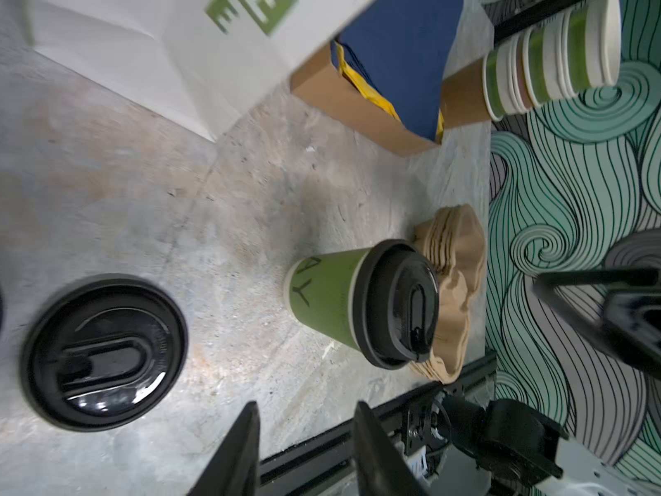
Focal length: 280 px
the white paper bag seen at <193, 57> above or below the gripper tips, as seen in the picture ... Above.
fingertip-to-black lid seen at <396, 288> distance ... 11.1 centimetres.
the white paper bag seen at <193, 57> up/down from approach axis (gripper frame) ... Up by 11.0 centimetres.
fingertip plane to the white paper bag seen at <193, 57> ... 12.3 centimetres.
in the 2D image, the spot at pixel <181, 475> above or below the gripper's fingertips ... Below.
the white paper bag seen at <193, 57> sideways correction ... Left by 6.1 centimetres.
